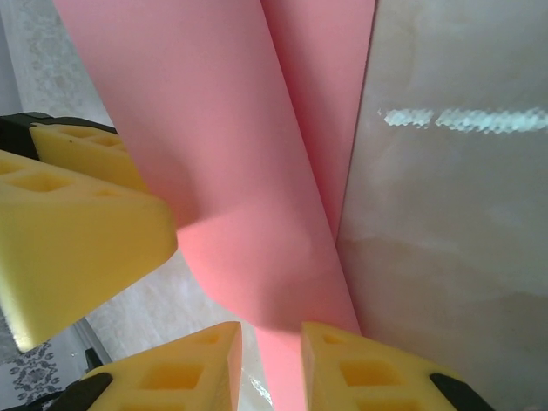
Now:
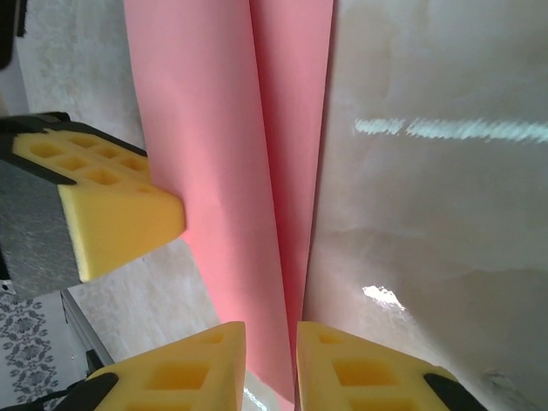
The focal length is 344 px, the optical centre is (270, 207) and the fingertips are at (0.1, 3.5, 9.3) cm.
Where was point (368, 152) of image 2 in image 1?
[387, 147]
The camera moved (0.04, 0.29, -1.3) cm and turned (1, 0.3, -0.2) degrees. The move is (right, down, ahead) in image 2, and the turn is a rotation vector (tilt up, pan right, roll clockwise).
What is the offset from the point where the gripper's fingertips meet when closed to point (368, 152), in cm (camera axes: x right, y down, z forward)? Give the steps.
Same point in image 1: (387, 147)
Lens distortion: small
Without the rotation = (387, 147) rotated by (-1, -0.3, 0.2) degrees = (385, 154)
Shift in x = 385 − 368 = 17 px
Pixels from centre = 385 − 270 = 115 px
Depth = (focal length × move right − pixels from centre × move ahead) ÷ shift = (344 × 0.04 − 115 × (-1.3)) ÷ 17 = (13.76 − (-149.5)) ÷ 17 = 163.26 ÷ 17 = 9.6 cm
Right of the camera = (x − centre x) × depth ÷ focal length = (368 − 270) × 9.6 ÷ 344 = 2.7 cm
Down from the camera = (y − centre y) × depth ÷ focal length = (152 − 207) × 9.6 ÷ 344 = -1.5 cm
From the fingertips = (right, down, depth) − fingertips = (2.7, -1.5, 9.6) − (0.1, 3.5, 9.3) = (2.6, -5.0, 0.3) cm
Would closing now pinch that exact spot? no
